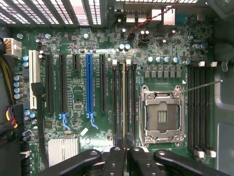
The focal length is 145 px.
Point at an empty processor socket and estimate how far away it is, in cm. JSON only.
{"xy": [161, 115], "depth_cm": 23.4}
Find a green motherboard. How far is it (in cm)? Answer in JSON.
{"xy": [80, 91], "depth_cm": 22.7}
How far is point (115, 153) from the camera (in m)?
0.10
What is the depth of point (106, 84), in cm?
22.9
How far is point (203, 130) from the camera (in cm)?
23.8
